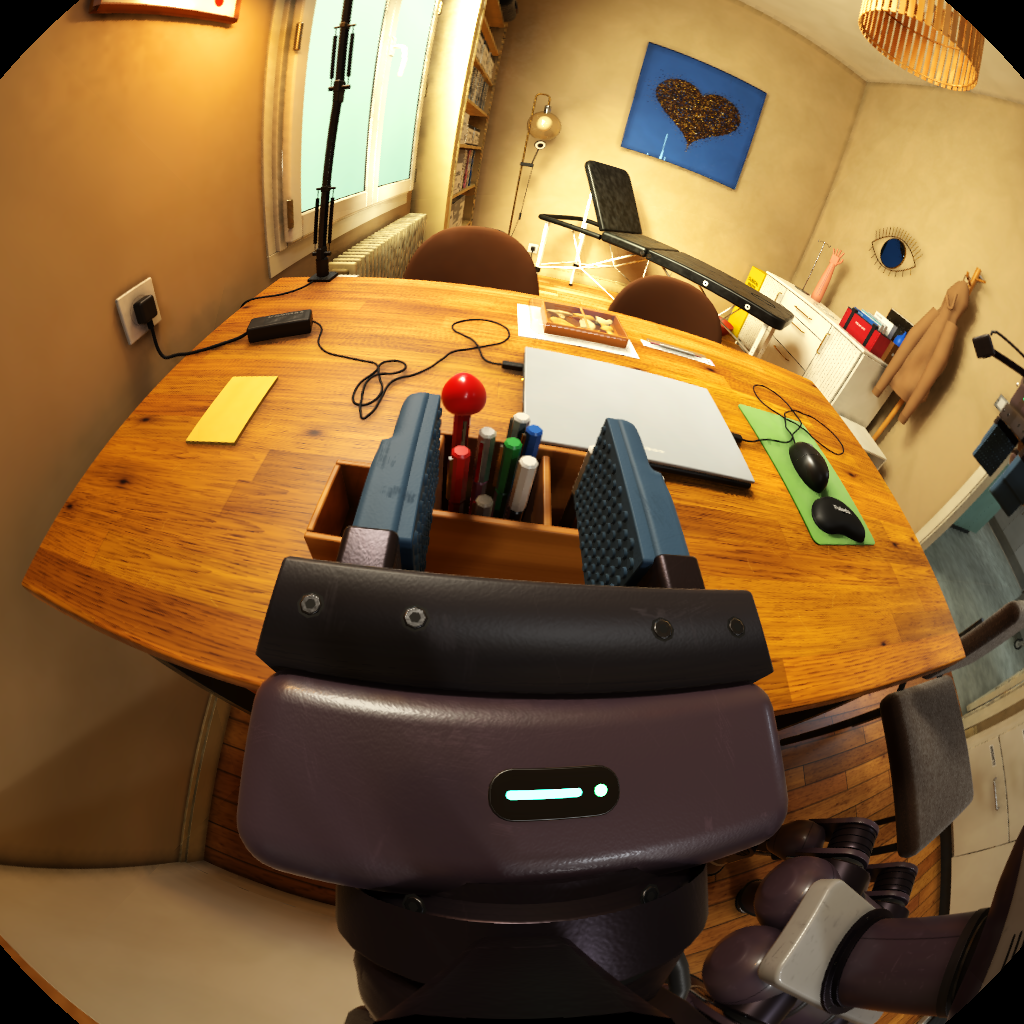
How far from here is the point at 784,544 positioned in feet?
1.385

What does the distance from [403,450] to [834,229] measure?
13.957 ft

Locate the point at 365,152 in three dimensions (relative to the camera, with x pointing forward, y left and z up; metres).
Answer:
(0.900, 0.486, 1.192)

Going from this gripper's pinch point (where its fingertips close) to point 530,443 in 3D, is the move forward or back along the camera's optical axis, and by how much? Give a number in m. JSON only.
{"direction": "forward", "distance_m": 0.115}

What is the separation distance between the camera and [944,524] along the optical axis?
1.400 meters

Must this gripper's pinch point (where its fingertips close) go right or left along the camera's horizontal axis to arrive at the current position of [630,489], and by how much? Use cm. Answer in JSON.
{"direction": "right", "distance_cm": 2.9}

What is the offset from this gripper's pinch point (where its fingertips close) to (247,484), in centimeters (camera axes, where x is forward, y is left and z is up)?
(21.8, 26.8, 0.8)

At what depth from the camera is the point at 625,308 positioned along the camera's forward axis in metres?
1.169

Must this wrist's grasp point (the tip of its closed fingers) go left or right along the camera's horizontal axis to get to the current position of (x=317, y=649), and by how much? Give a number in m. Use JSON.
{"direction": "left", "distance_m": 0.031}

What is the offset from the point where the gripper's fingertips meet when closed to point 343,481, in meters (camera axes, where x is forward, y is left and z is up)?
(0.189, 0.142, 0.006)

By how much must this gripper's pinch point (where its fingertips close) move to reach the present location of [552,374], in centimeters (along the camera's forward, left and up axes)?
(39.1, -5.3, 16.5)

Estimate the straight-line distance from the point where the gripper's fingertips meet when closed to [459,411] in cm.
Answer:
11.0

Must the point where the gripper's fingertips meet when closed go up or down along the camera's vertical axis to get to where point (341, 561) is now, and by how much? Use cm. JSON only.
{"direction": "down", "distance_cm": 2.9}

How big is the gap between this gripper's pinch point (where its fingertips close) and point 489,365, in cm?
45.7

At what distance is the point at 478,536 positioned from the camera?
0.246 metres

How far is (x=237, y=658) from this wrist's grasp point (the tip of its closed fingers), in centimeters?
27.4

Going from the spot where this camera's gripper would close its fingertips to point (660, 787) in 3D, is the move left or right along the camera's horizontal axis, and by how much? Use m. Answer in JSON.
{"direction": "right", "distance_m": 0.021}

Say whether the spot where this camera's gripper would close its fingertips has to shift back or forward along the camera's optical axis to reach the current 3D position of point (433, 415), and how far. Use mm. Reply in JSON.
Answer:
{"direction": "back", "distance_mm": 25}

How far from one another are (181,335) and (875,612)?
1.198m

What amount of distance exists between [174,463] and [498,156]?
3.410 m
